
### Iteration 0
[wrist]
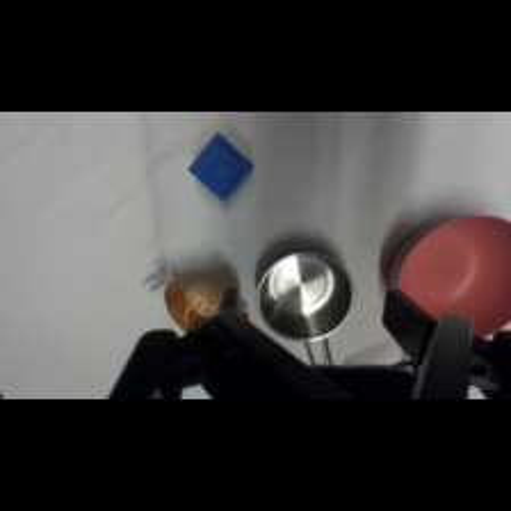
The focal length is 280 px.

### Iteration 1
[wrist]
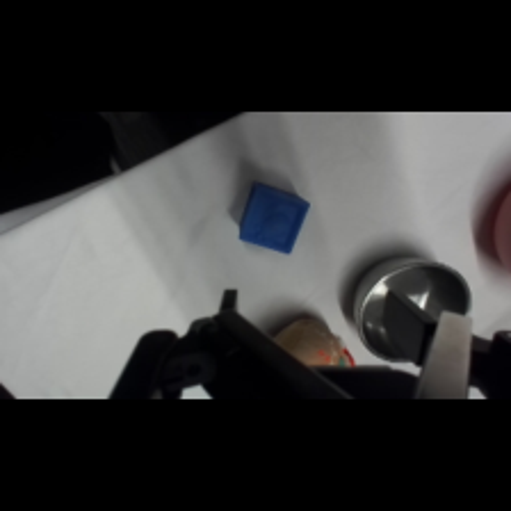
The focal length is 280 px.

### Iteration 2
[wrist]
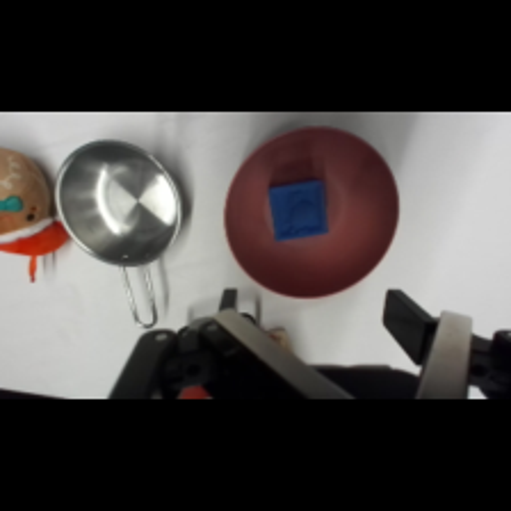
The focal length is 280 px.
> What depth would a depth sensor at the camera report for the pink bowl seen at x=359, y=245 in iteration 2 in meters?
0.314 m.
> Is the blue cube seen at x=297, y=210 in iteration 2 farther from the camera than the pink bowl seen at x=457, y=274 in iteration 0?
No.
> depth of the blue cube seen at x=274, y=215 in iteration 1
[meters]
0.271 m.
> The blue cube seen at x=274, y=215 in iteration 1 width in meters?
0.059 m.
